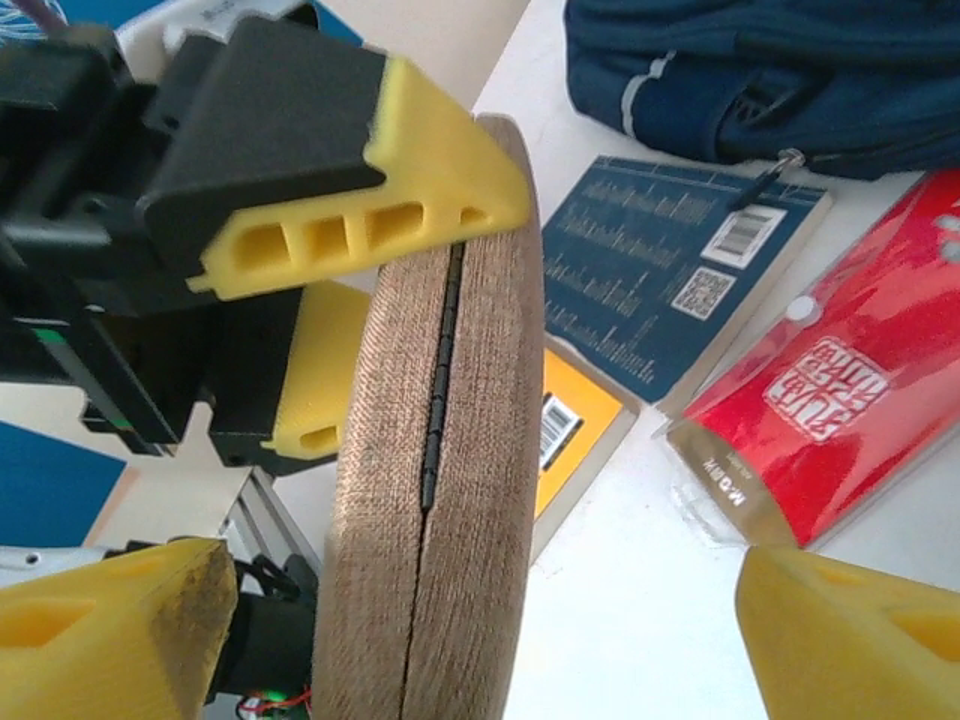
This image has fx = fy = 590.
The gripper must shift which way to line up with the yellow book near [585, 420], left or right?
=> Right.
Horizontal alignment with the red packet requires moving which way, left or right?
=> Right.
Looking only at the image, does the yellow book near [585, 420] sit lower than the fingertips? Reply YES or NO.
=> NO.
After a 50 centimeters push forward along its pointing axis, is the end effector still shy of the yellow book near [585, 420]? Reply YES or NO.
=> NO.
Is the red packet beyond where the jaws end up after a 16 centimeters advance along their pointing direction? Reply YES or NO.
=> NO.
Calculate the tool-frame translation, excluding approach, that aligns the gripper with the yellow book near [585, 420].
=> Right by 5.3 centimeters / down by 9.4 centimeters.
